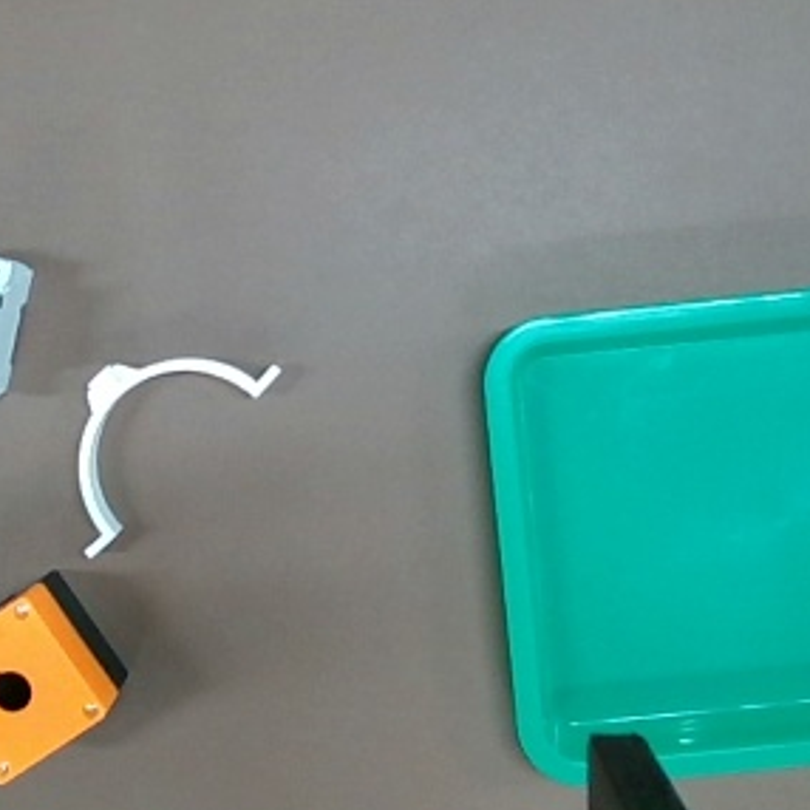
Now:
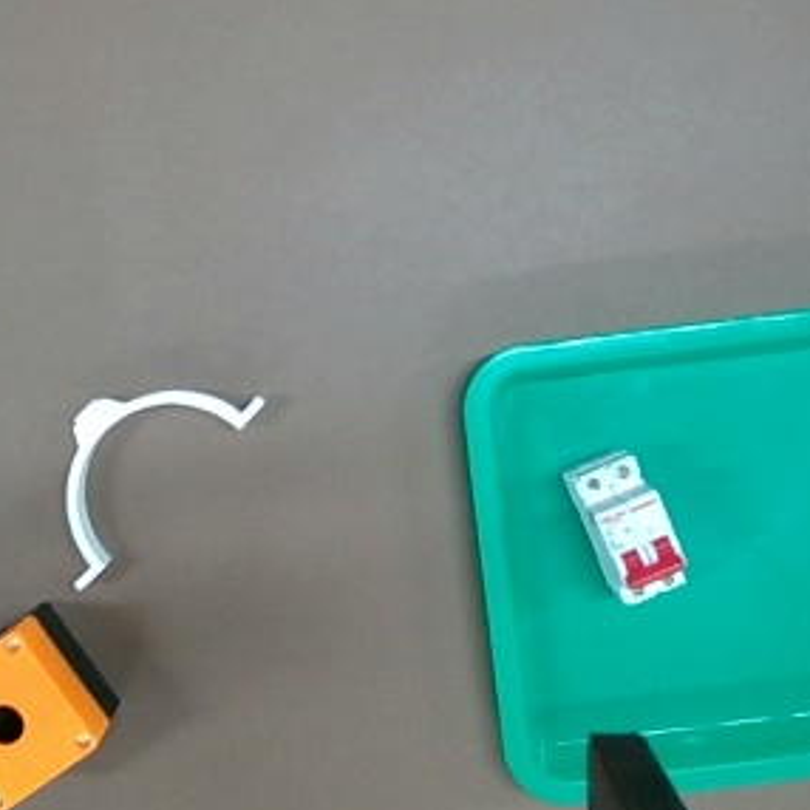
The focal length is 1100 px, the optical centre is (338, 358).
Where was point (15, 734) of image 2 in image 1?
[22, 702]
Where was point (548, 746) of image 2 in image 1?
[562, 726]
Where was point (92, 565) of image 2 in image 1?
[103, 532]
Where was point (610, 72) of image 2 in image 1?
[638, 42]
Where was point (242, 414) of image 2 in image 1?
[257, 383]
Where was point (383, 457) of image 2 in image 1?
[400, 429]
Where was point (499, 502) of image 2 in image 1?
[518, 477]
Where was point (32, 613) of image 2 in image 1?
[41, 580]
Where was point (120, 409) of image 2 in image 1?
[134, 375]
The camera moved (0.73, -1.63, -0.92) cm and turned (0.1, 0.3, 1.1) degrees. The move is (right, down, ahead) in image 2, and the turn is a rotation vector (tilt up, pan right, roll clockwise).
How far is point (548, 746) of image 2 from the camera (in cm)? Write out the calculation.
Same point in image 1: (562, 726)
Lens distortion: small
Without the rotation = (562, 726) rotated by (-0.1, -0.3, -1.1) degrees = (563, 723)
Disparity in y = 723 - 746 = -23 px
Pixels from centre = 723 - 358 = 365 px
Depth = (focal length · move down - pixels from centre · move ahead) / disparity = (1100 · (-1.63) - 365 · (-0.92)) / (-23) = (-1793 - (-335.8)) / (-23) = -1457.2 / (-23) = 63.4 cm
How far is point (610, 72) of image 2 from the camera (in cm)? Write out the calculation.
Same point in image 1: (638, 42)
Lens distortion: small
Without the rotation = (638, 42) rotated by (-0.1, -0.3, -1.1) degrees = (626, 39)
Disparity in y = 39 - 72 = -33 px
Pixels from centre = 39 - 358 = -319 px
Depth = (focal length · move down - pixels from centre · move ahead) / disparity = (1100 · (-1.63) - (-319) · (-0.92)) / (-33) = (-1793 - 293.48) / (-33) = -2086.48 / (-33) = 63.2 cm
